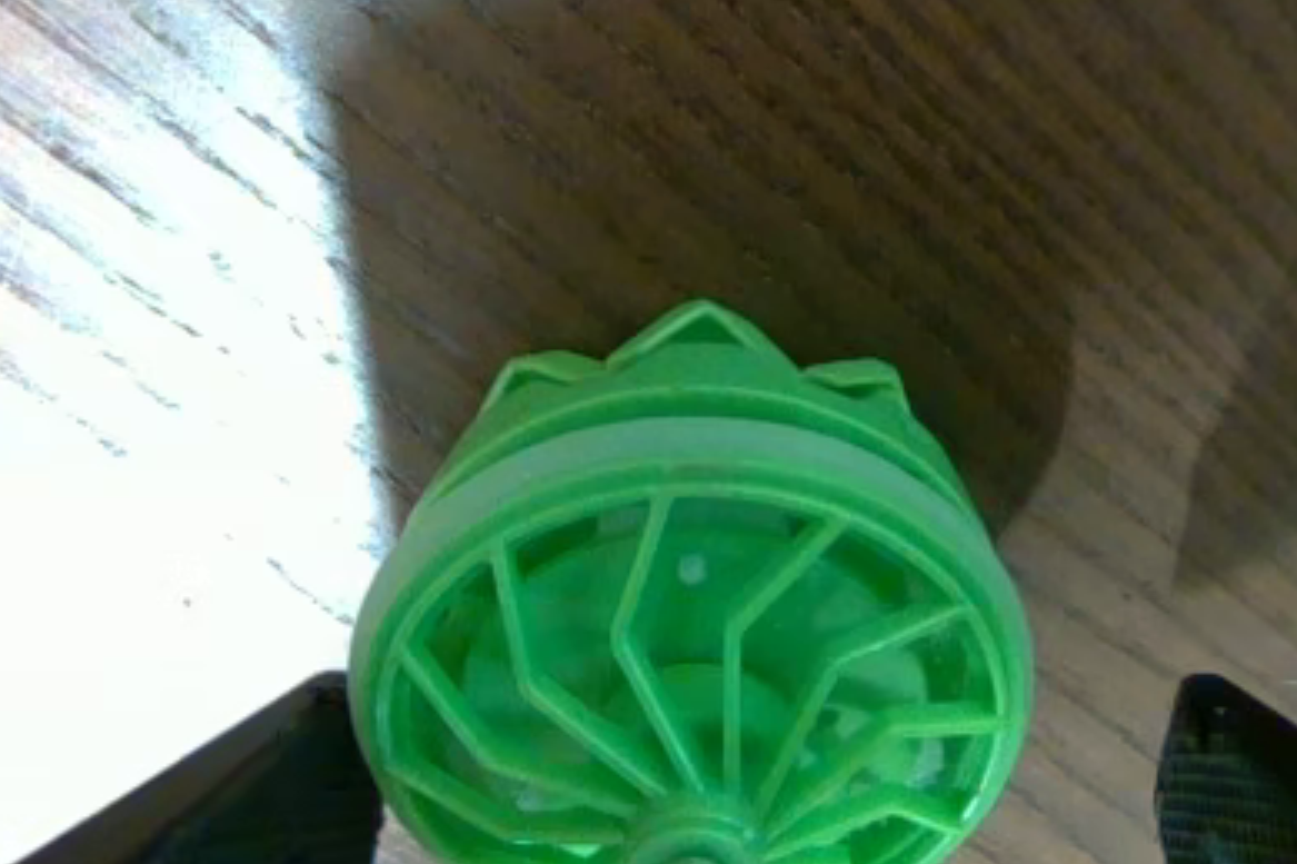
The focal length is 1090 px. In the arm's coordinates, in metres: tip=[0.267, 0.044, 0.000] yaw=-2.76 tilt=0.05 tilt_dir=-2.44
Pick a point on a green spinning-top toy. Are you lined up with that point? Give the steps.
Green spinning-top toy: at (691, 635)
Where the gripper would land: (739, 736)
Error right in the image: about -0.004 m
Error up in the image: about 0.020 m
Image right, in the arm's axes = (cos(yaw), sin(yaw)) = (cos(-2.76), sin(-2.76)) = (-0.928, -0.372)
Image up, in the arm's axes = (-sin(yaw), cos(yaw)) = (0.372, -0.928)
Move = error right * image right + error up * image up = -0.004 * (-0.928, -0.372) + 0.020 * (0.372, -0.928) = (0.011, -0.017) m
Goal = tip + move = (0.267, 0.044) + (0.011, -0.017) = (0.278, 0.027) m
Length of the move = sqrt(0.011^2 + (-0.017)^2) = 0.02025 m
Lined up (within 0.02 m)? 0.02025 >= 0.02, so no
